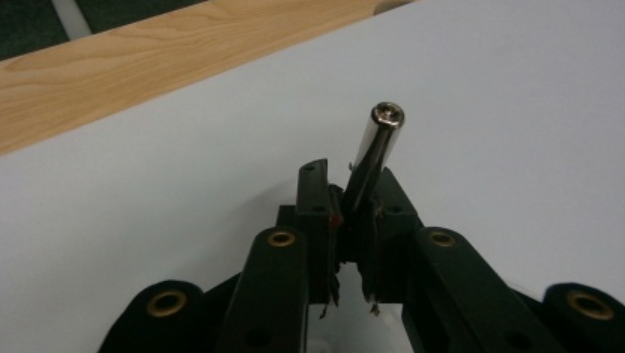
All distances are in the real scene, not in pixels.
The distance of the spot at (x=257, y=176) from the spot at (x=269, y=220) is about twenty millimetres.
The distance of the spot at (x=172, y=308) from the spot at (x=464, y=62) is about one hundred eighty-eight millimetres.
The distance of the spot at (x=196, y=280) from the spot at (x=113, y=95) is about one hundred twenty-three millimetres.
